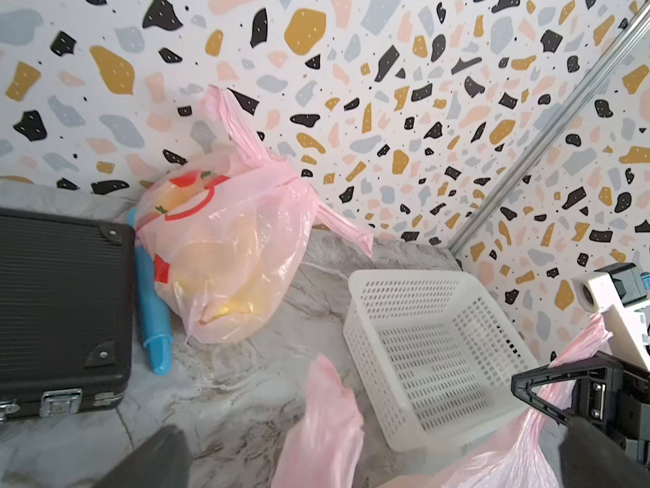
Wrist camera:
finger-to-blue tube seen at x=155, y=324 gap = 43.1 centimetres.
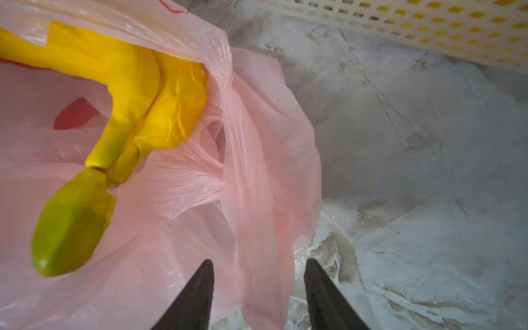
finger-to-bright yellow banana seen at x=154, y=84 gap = 11.8 centimetres.
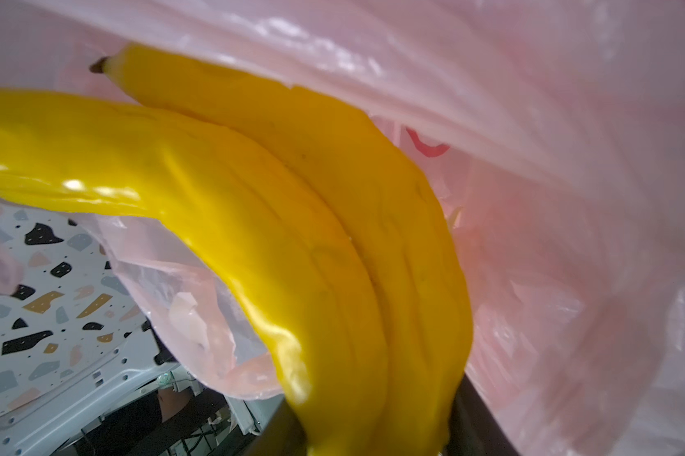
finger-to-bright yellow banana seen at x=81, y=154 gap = 9.6 centimetres.
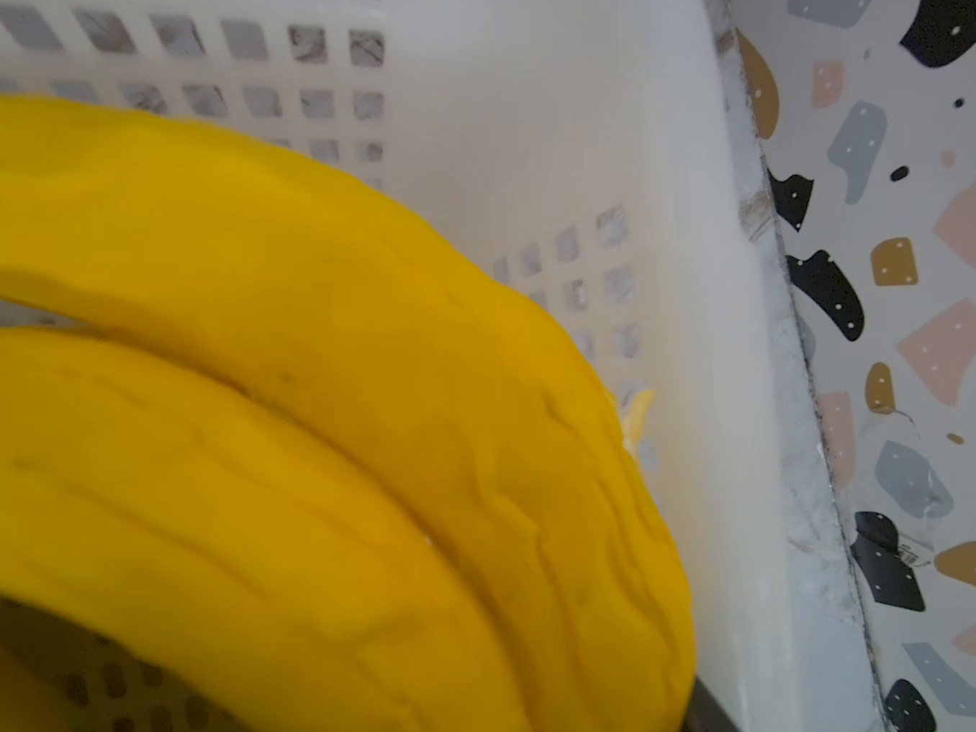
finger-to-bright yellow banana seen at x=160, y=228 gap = 9.0 centimetres.
